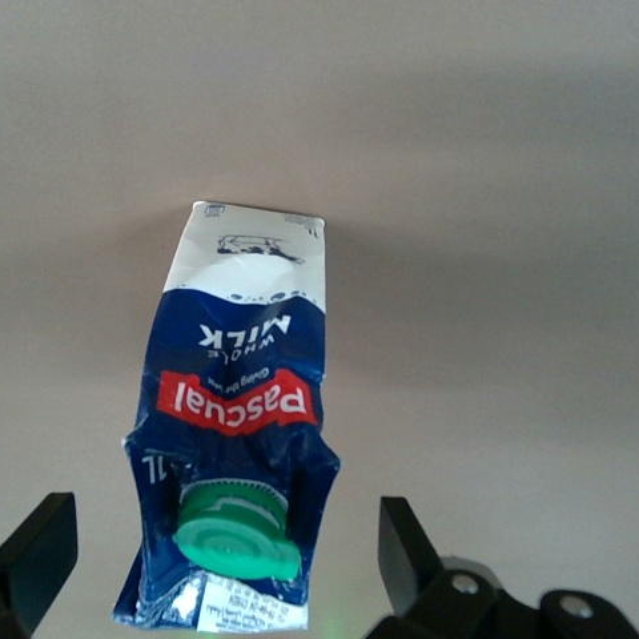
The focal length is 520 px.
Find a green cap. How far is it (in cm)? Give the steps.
Position in the image: (232, 519)
Edge pixels: (179, 527), (284, 530)
Span in the image = √((284 − 179)² + (530 − 527)²) = 105 px
Real span ≈ 2.8 cm
Distance = focal length × real span ÷ span in the image = 520 × 2.8 ÷ 105 = 13.9 cm
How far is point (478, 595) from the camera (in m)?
0.100
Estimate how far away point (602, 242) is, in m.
0.292
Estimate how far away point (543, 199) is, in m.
0.280
